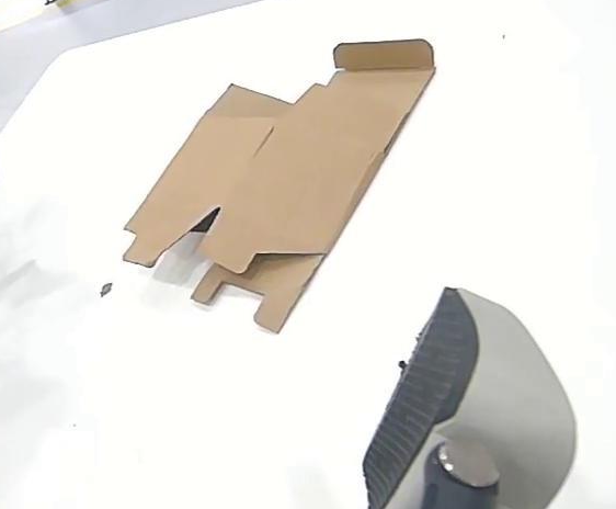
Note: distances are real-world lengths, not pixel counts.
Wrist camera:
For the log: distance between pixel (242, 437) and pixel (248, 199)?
approx. 6.0 in

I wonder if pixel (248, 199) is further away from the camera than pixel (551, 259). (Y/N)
Y

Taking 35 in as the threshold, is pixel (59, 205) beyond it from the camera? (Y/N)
N

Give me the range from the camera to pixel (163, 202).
approx. 15.4 in

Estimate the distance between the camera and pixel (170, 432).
approx. 12.4 in

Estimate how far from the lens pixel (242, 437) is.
approx. 11.7 in

